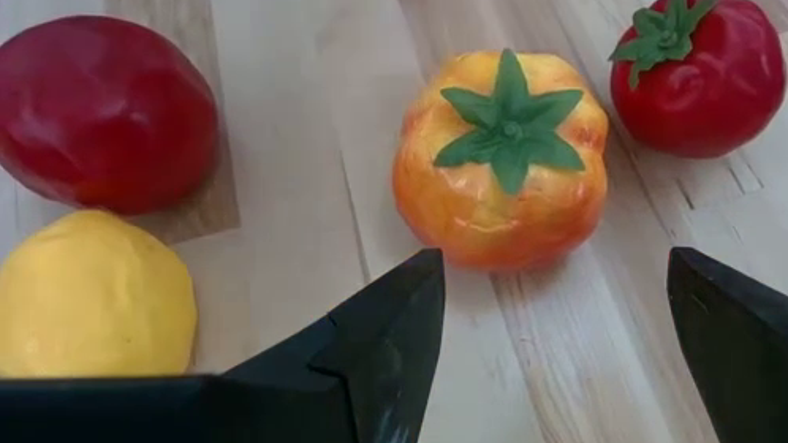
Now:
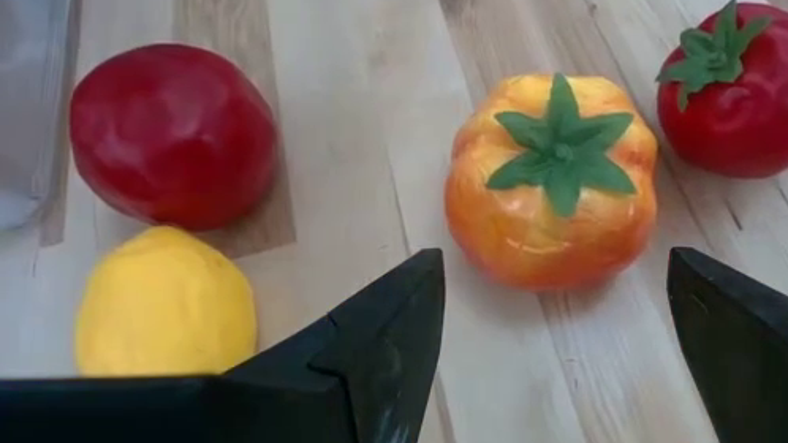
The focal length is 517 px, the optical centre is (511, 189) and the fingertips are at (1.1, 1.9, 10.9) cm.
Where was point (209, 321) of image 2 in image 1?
[140, 309]
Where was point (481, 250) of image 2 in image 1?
[429, 230]
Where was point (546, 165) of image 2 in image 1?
[494, 142]
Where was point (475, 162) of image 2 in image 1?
[422, 139]
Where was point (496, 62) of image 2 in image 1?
[448, 40]
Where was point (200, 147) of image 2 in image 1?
[129, 127]
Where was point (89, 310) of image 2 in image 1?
[2, 300]
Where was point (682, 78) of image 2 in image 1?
[634, 57]
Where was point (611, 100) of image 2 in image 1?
[561, 77]
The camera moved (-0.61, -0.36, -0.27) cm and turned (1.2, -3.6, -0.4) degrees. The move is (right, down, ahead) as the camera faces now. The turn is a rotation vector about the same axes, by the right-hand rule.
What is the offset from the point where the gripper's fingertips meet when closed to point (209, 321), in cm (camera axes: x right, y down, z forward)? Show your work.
In image 1: (140, 309)
Lens distortion: small
Corrected for the turn = (140, 309) rotated by (-1.2, 3.6, 0.4) degrees = (185, 313)
Disparity in x = 185 - 209 = -24 px
Pixels from centre = 185 - 511 = -326 px
Depth = (focal length * move right - pixels from centre * move ahead) / disparity = (517 * (-0.61) - (-326) * (-0.27)) / (-24) = (-315.37 - 88.02) / (-24) = -403.39 / (-24) = 16.8 cm
Right of the camera = (x - centre x) * depth / focal length = (209 - 511) * 16.8 / 517 = -9.8 cm
Down from the camera = (y - centre y) * depth / focal length = (321 - 189) * 16.8 / 517 = 4.3 cm
Offset = (right, down, depth) - fingertips = (-9.8, 4.3, 16.8) - (1.1, 1.9, 10.9) = (-10.9, 2.4, 5.9) cm
Is that point where the fingertips would close? no
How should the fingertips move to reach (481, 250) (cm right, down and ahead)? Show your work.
In image 1: (429, 230)
Lens distortion: small
Corrected for the turn = (429, 230) rotated by (-1.2, 3.6, 0.4) degrees = (462, 240)
Disparity in x = 462 - 481 = -19 px
Pixels from centre = 462 - 511 = -49 px
Depth = (focal length * move right - pixels from centre * move ahead) / disparity = (517 * (-0.61) - (-49) * (-0.27)) / (-19) = (-315.37 - 13.23) / (-19) = -328.6 / (-19) = 17.3 cm
Right of the camera = (x - centre x) * depth / focal length = (481 - 511) * 17.3 / 517 = -1.0 cm
Down from the camera = (y - centre y) * depth / focal length = (250 - 189) * 17.3 / 517 = 2.0 cm
Offset = (right, down, depth) - fingertips = (-1.0, 2.0, 17.3) - (1.1, 1.9, 10.9) = (-2.1, 0.1, 6.4) cm
Is that point where the fingertips would close? no
